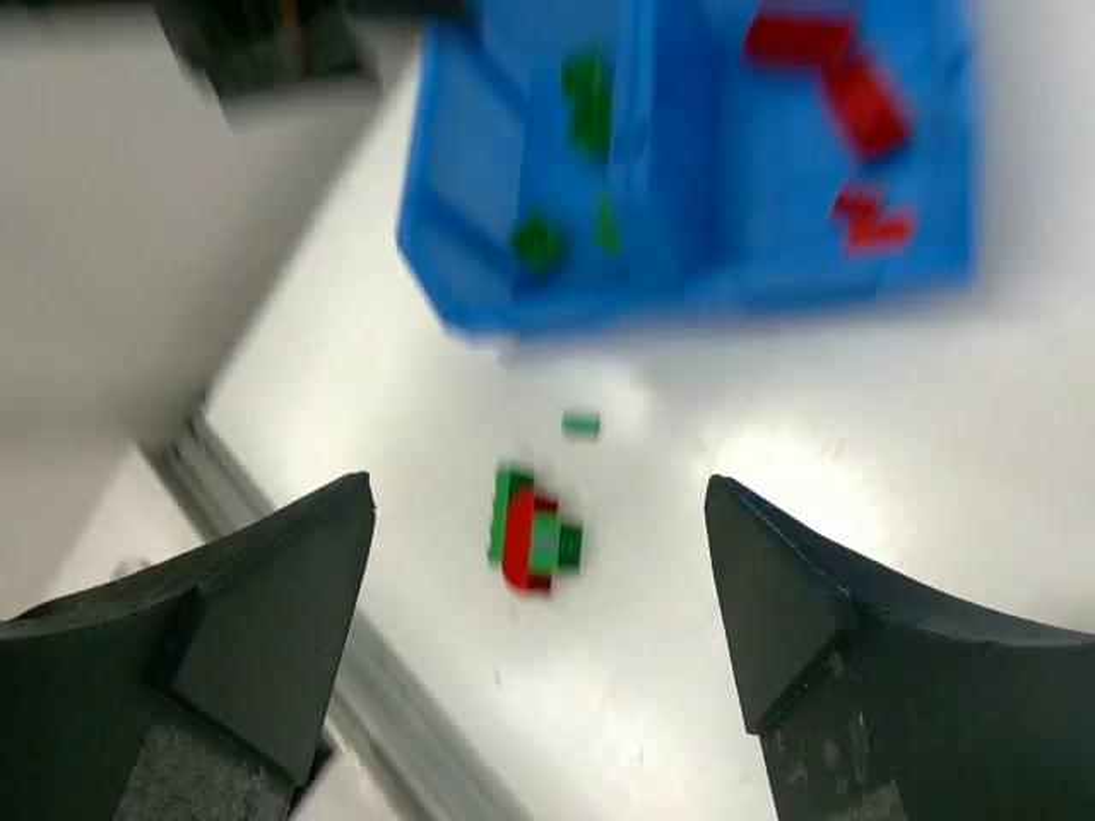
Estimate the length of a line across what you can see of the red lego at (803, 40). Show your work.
Actual size ≈ 6.3 cm
Edge pixels: (747, 37), (851, 43)
Size in pixels = √((851 - 747)² + (43 - 37)²) = 104 px
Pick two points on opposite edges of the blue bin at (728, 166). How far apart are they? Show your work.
Actual size ≈ 30.3 cm
Edge pixels: (409, 167), (972, 167)
Size in pixels = 972 - 409 = 563 px
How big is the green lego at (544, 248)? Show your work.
Actual size ≈ 4.0 cm
Edge pixels: (520, 224), (560, 263)
Size in pixels = √((560 - 520)² + (263 - 224)²) = 56 px
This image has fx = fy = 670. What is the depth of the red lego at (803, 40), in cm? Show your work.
Distance from the camera = focal length · actual size / size in pixels = 670 · 6.3 / 104 = 40.6 cm
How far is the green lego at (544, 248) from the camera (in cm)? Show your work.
Distance from the camera = focal length · actual size / size in pixels = 670 · 4.0 / 56 = 47.9 cm
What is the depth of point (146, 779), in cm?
7.2
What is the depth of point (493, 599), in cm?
44.5
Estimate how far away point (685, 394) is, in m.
0.415
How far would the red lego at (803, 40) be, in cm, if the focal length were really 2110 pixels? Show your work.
Distance from the camera = focal length · actual size / size in pixels = 2110 · 6.3 / 104 = 127.8 cm
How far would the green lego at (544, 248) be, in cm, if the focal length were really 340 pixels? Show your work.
Distance from the camera = focal length · actual size / size in pixels = 340 · 4.0 / 56 = 24.3 cm
